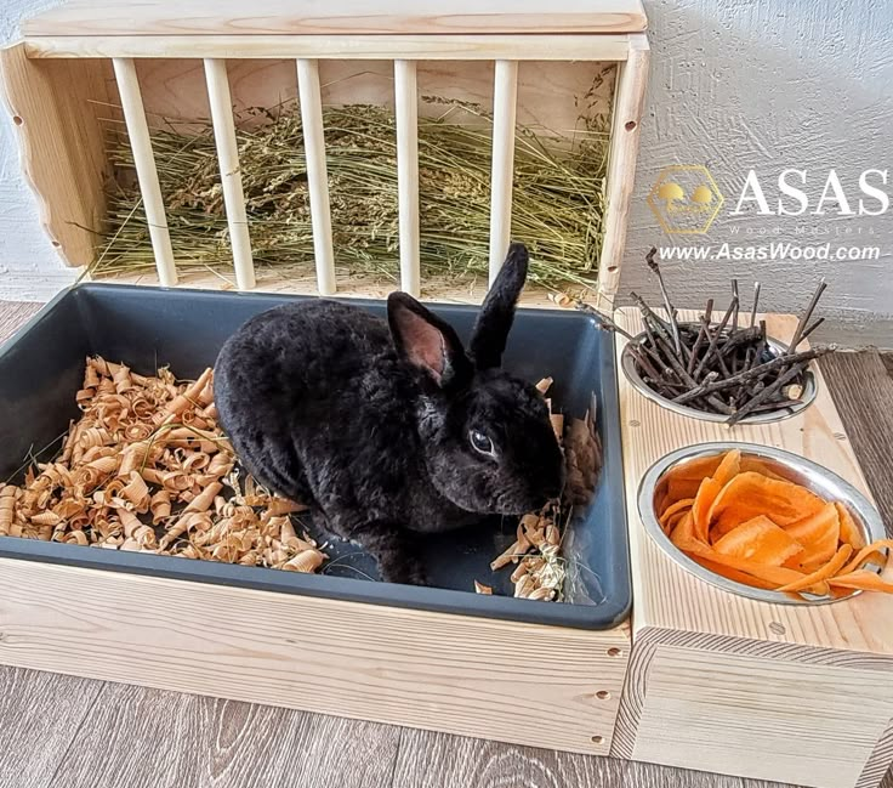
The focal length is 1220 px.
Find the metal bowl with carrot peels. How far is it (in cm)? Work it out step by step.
Pixel: (764, 525)
Edge pixels: (641, 486), (886, 561)
Size in the image = sqrt((886 - 641)^2 + (561 - 486)^2) = 256 px
Actual size ≈ 16.0 cm
Distance = focal length * actual size / size in the image = 1220 * 16.0 / 256 = 76.2 cm
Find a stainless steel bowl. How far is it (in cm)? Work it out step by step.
Pixel: (779, 466)
Edge pixels: (638, 503), (881, 520)
Size in the image = sqrt((881 - 638)^2 + (520 - 503)^2) = 244 px
Actual size ≈ 15.5 cm
Distance = focal length * actual size / size in the image = 1220 * 15.5 / 244 = 77.5 cm
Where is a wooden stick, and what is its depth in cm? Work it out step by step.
Pixel: (407, 170)
Edge pixels: (404, 61), (411, 294)
Size in the image = sqrt((411 - 404)^2 + (294 - 61)^2) = 233 px
Actual size ≈ 17.3 cm
Distance = focal length * actual size / size in the image = 1220 * 17.3 / 233 = 90.6 cm
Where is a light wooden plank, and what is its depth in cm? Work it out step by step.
Pixel: (335, 47)
Edge pixels: (24, 43), (626, 47)
Size in the image = sqrt((626 - 24)^2 + (47 - 43)^2) = 602 px
Actual size ≈ 42.5 cm
Distance = focal length * actual size / size in the image = 1220 * 42.5 / 602 = 86.1 cm
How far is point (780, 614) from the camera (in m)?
0.697
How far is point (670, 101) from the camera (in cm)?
101.3
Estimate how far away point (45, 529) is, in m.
0.887
